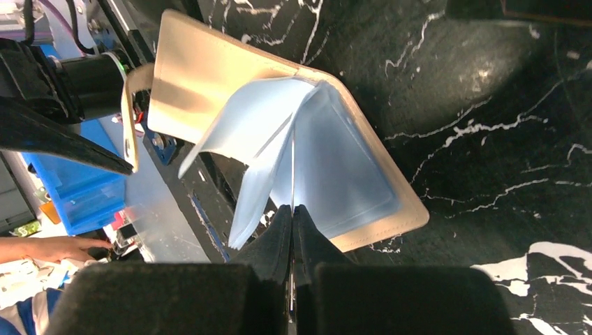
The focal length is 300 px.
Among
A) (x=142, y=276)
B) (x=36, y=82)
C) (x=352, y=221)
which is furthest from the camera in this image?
(x=36, y=82)

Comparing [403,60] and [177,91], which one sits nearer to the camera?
[403,60]

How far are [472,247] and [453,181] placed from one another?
0.03 meters

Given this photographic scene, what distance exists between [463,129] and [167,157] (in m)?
0.32

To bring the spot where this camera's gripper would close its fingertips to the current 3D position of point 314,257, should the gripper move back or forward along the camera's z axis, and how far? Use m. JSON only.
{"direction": "back", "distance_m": 0.067}

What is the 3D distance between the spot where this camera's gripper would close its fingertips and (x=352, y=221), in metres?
0.04

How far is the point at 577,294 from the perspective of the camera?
11.1 cm

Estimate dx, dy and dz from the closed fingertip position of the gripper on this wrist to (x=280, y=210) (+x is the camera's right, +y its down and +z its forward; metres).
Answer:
(-0.005, -0.002, -0.018)

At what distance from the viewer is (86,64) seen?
29.6 cm

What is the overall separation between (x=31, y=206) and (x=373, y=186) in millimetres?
2299

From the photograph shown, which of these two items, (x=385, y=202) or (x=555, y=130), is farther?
(x=385, y=202)

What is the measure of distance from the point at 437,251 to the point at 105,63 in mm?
341

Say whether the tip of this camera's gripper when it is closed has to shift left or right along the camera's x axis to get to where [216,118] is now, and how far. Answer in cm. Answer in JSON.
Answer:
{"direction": "left", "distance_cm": 4.3}

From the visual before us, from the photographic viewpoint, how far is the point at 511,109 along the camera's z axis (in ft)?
0.34

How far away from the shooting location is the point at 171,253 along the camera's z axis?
53.0cm

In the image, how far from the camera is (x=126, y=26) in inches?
12.23

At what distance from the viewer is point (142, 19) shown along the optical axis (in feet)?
0.92

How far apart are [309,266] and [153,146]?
0.35m

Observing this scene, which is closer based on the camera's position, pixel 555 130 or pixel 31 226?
pixel 555 130

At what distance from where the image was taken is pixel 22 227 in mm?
1721

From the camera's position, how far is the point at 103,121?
1.661ft

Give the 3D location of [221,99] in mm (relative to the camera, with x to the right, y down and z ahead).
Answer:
(-40, -38, 161)

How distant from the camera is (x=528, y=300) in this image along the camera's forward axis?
0.12 m

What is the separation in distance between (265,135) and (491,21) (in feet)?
0.38

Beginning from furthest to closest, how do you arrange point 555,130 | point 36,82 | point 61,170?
point 61,170 → point 36,82 → point 555,130

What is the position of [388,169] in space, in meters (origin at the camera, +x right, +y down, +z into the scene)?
(0.044, -0.001, 0.146)

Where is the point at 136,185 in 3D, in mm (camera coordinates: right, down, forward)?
(-276, 25, 519)
